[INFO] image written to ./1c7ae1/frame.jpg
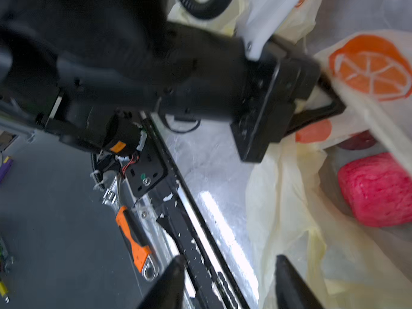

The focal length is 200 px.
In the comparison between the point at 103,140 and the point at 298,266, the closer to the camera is the point at 298,266.
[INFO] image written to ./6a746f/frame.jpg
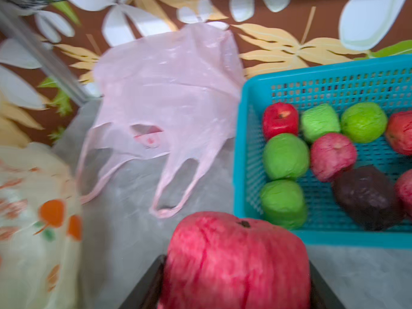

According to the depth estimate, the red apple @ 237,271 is 2.5 in from the camera.
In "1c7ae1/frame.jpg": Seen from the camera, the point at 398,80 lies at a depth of 4.8 in.
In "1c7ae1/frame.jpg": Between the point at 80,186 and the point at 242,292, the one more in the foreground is the point at 242,292.
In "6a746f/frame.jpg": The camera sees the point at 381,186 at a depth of 9.2 in.
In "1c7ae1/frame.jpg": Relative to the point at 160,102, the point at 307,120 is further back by 1.4 in.
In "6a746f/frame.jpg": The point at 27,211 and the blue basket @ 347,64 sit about 21.1 in from each other.
